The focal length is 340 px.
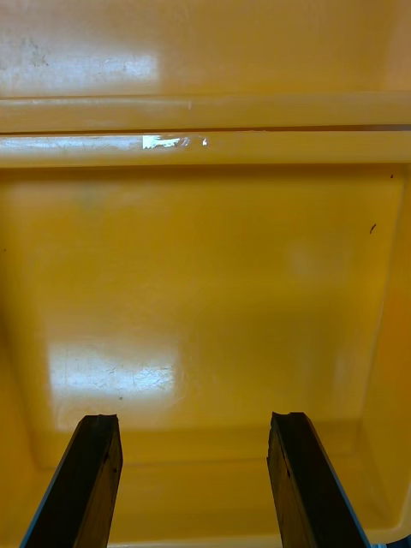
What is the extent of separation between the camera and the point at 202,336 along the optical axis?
10.70 inches

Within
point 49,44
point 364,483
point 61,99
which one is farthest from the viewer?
point 364,483

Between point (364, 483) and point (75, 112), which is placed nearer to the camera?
point (75, 112)

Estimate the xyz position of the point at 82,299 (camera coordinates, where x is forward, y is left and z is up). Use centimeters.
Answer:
(25.8, 8.8, -2.6)

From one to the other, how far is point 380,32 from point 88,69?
18.3 cm

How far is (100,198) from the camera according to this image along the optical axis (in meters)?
0.232

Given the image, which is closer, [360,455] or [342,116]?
[342,116]

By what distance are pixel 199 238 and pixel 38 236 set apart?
0.379 ft

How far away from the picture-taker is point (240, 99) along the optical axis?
15.7cm

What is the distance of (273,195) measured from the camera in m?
0.237

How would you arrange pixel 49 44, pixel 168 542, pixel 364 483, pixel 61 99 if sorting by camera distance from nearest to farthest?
1. pixel 61 99
2. pixel 49 44
3. pixel 168 542
4. pixel 364 483

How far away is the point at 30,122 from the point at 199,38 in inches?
4.62

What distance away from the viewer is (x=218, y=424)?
30.2 cm

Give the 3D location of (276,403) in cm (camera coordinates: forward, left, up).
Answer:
(29.7, -7.1, -12.2)

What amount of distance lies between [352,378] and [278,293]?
109 millimetres

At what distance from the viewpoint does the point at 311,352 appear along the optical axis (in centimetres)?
28.1

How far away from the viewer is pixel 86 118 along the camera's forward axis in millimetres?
158

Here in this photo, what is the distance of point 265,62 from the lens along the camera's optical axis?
0.210 m

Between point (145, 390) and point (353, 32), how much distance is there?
0.984ft

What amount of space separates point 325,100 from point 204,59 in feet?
0.297

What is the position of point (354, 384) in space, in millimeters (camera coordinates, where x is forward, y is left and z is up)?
(293, -138, -104)

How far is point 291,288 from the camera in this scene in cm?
26.1

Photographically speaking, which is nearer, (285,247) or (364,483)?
(285,247)
